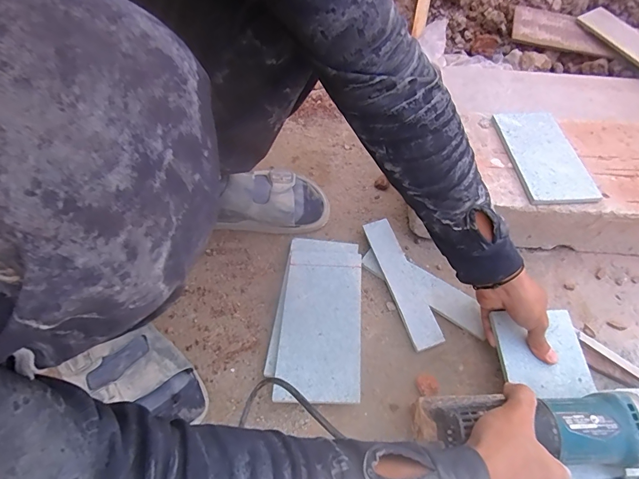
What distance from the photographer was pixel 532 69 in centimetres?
81.0

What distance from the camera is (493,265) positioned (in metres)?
0.37

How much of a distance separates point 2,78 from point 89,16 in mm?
31

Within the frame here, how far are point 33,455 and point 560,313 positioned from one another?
50.4 cm

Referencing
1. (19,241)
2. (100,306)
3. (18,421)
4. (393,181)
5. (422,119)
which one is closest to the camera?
(19,241)

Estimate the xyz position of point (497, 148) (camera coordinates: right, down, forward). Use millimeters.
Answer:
(274, -139, 547)

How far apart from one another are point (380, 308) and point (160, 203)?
416 millimetres

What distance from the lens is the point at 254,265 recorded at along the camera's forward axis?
22.04 inches

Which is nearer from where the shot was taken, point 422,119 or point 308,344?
point 422,119

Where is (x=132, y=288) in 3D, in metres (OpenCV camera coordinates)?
(-0.068, 0.018, 0.146)

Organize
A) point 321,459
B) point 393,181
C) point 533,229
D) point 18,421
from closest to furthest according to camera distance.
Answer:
point 18,421 < point 321,459 < point 393,181 < point 533,229

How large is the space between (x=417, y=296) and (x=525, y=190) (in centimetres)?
20.9

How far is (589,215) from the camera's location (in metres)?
0.48

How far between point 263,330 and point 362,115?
31.3cm

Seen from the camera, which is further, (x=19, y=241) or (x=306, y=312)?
(x=306, y=312)

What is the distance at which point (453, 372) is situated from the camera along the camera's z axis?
462mm

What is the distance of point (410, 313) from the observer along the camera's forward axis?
1.597 feet

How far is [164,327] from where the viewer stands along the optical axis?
20.13 inches

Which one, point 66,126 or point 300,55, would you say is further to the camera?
point 300,55

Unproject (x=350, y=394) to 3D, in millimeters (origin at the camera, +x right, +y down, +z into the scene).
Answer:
(37, 178, 427)

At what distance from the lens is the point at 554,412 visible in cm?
32.2

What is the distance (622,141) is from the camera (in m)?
0.55

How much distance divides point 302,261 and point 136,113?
0.41 m
